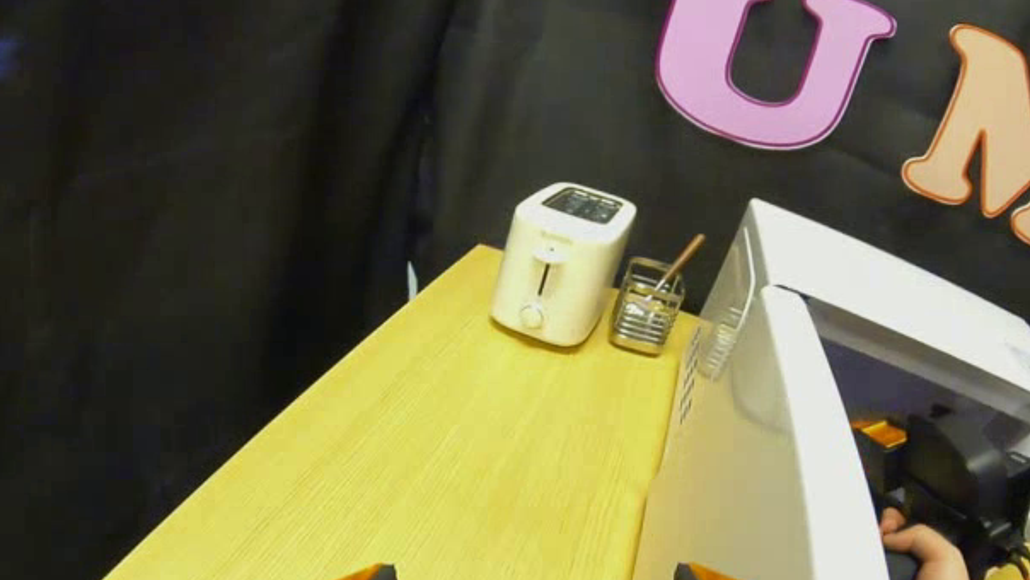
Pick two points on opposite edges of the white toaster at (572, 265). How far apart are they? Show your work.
True span ≈ 12.6 cm
Endpoints: (505, 244), (612, 279)
Span in the image = √((612 - 505)² + (279 - 244)²) = 113 px
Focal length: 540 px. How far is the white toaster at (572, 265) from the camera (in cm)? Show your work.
Distance from the camera = focal length · true span / span in the image = 540 · 12.6 / 113 = 60.2 cm
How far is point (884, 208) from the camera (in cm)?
62.7
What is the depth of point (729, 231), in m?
0.740
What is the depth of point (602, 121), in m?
0.725
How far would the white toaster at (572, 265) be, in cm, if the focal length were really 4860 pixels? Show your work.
Distance from the camera = focal length · true span / span in the image = 4860 · 12.6 / 113 = 541.9 cm
